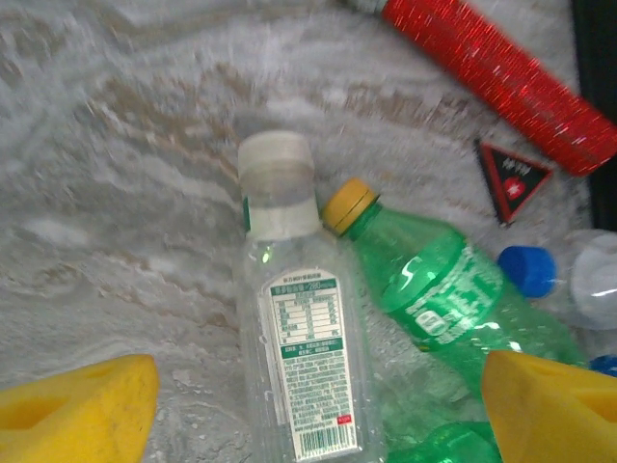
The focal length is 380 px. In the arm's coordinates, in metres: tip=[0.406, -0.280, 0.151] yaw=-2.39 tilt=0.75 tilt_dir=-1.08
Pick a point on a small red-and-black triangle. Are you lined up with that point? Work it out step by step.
Small red-and-black triangle: pixel (515, 177)
Where the gripper would land if it went straight down: (281, 360)
Error right in the image ≈ 0.170 m
Error up in the image ≈ 0.116 m
Image right, in the arm's axes = (cos(yaw), sin(yaw)) = (cos(-2.39), sin(-2.39)) = (-0.731, -0.683)
Image up, in the arm's axes = (-sin(yaw), cos(yaw)) = (0.683, -0.731)
Move = error right * image right + error up * image up = 0.170 * (-0.731, -0.683) + 0.116 * (0.683, -0.731) = (-0.045, -0.201) m
Target = tip + move = (0.406, -0.280) + (-0.045, -0.201) = (0.361, -0.481) m
Length of the move = sqrt((-0.045)^2 + (-0.201)^2) = 0.206 m
Lined up (within 0.02 m)? 0.206 >= 0.02, so no
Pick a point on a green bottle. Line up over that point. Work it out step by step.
Green bottle: pixel (431, 280)
Where the gripper would land if it went straight down: (281, 360)
Error right in the image ≈ 0.072 m
Error up in the image ≈ 0.034 m
Image right, in the arm's axes = (cos(yaw), sin(yaw)) = (cos(-2.39), sin(-2.39)) = (-0.731, -0.683)
Image up, in the arm's axes = (-sin(yaw), cos(yaw)) = (0.683, -0.731)
Move = error right * image right + error up * image up = 0.072 * (-0.731, -0.683) + 0.034 * (0.683, -0.731) = (-0.029, -0.074) m
Target = tip + move = (0.406, -0.280) + (-0.029, -0.074) = (0.377, -0.354) m
Length of the move = sqrt((-0.029)^2 + (-0.074)^2) = 0.079 m
Already lined up (within 0.02 m)? 0.079 >= 0.02, so no
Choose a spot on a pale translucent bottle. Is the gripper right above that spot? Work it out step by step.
Pale translucent bottle: pixel (313, 409)
Where the gripper would land if it went straight down: (281, 360)
Error right in the image ≈ 0.014 m
Error up in the image ≈ -0.020 m
Image right, in the arm's axes = (cos(yaw), sin(yaw)) = (cos(-2.39), sin(-2.39)) = (-0.731, -0.683)
Image up, in the arm's axes = (-sin(yaw), cos(yaw)) = (0.683, -0.731)
Move = error right * image right + error up * image up = 0.014 * (-0.731, -0.683) + (-0.020) * (0.683, -0.731) = (-0.024, 0.005) m
Target = tip + move = (0.406, -0.280) + (-0.024, 0.005) = (0.382, -0.275) m
Length of the move = sqrt((-0.024)^2 + 0.005^2) = 0.025 m
Lined up (within 0.02 m)? 0.025 >= 0.02, so no
